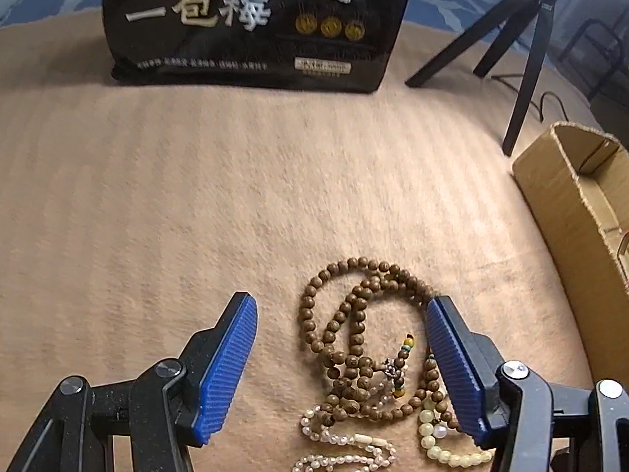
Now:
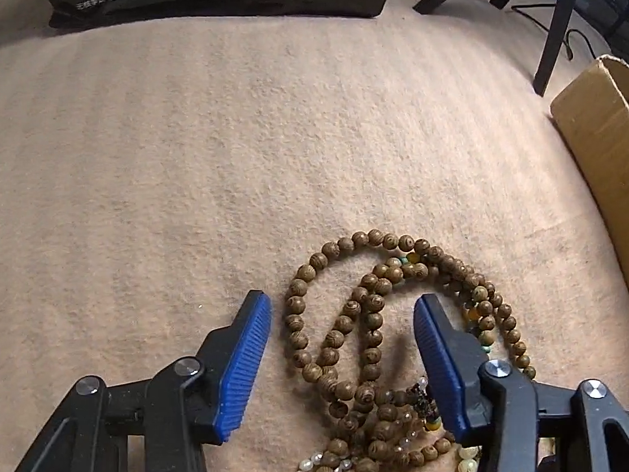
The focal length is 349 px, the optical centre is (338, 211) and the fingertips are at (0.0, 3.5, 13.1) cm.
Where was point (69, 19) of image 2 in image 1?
[128, 73]
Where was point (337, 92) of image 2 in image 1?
[340, 158]
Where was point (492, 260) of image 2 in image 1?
[448, 282]
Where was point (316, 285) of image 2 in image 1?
[322, 290]
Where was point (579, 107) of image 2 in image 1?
[533, 166]
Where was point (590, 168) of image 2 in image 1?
[541, 214]
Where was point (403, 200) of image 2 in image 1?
[384, 238]
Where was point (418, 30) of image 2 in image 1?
[406, 105]
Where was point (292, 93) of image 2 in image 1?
[308, 158]
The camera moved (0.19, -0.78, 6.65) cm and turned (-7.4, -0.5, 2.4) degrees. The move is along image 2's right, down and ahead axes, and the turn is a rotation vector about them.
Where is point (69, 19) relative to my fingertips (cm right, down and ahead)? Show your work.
In image 1: (128, 73)
Lens distortion: too large to triangulate
Depth ≈ 14.8 cm
Right of the camera ≈ -17.5 cm
Down from the camera ≈ -12.4 cm
Offset = (right, down, depth) − fingertips = (-17.5, -12.4, 14.8) − (0.0, 3.5, 13.1) = (-17.5, -15.9, 1.7) cm
Would the fingertips close on that exact spot? no
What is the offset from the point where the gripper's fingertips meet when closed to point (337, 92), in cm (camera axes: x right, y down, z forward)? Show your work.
In image 1: (340, 158)
Lens distortion: too large to triangulate
Depth ≈ 17.5 cm
Right of the camera ≈ -0.1 cm
Down from the camera ≈ -6.2 cm
Offset = (right, down, depth) − fingertips = (-0.1, -6.2, 17.5) − (0.0, 3.5, 13.1) = (-0.1, -9.7, 4.4) cm
Would the fingertips close on that exact spot? no
